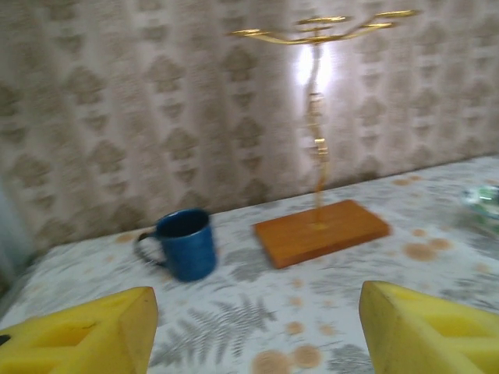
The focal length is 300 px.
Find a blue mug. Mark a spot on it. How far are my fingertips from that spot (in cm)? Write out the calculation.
Where the fingertips would meet: pixel (258, 298), depth ≈ 9.4 cm
Blue mug: pixel (188, 252), depth ≈ 43.5 cm
Ahead = object depth - fingertip depth = 43.5 - 9.4 = 34.1 cm
Right of the fingertips ≈ -9.3 cm
Down from the fingertips ≈ 5.9 cm
Distance = √(ahead² + right² + down²) = √(34.1² + (-9.3)² + 5.9²) = 35.8 cm
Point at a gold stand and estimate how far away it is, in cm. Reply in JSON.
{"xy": [297, 238], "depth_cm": 50.9}
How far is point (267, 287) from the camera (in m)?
0.434
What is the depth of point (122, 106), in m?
0.564
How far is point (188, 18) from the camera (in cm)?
53.5
